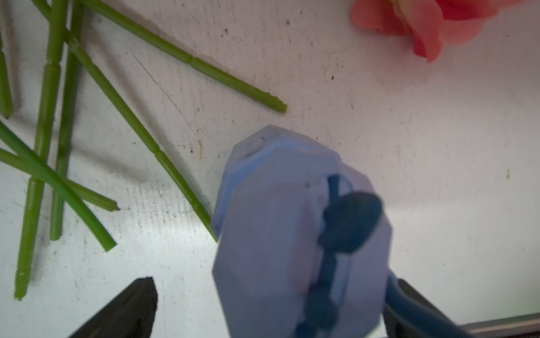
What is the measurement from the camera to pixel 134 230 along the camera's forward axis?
15.1cm

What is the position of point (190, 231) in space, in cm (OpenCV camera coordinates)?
(-5.1, 3.7, 15.4)

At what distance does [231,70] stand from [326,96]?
0.06 metres

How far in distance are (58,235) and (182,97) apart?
0.11 metres

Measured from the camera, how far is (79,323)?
0.16 metres

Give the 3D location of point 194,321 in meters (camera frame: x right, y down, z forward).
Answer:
(-0.052, 0.099, 0.170)

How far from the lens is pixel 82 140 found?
13.7 centimetres

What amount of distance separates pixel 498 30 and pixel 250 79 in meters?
0.15

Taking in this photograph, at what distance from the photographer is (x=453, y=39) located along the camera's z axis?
0.378ft

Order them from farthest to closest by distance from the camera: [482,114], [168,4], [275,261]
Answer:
[482,114], [168,4], [275,261]

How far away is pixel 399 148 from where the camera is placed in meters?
0.15

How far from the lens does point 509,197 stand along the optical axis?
0.17m

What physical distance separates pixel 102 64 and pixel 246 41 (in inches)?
3.11

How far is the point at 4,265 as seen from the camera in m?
0.15

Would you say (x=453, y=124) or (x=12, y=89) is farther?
(x=453, y=124)

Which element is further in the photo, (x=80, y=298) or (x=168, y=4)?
(x=80, y=298)

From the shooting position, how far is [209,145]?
14.2cm

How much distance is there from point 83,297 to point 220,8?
0.19 metres

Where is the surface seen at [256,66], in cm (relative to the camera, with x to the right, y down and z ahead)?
(-0.8, -5.5, 13.3)

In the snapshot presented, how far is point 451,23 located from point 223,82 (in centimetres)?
11.8

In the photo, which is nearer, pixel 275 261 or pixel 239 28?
pixel 275 261

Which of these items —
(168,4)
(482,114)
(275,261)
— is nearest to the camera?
(275,261)

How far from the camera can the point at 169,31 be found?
12.6 centimetres
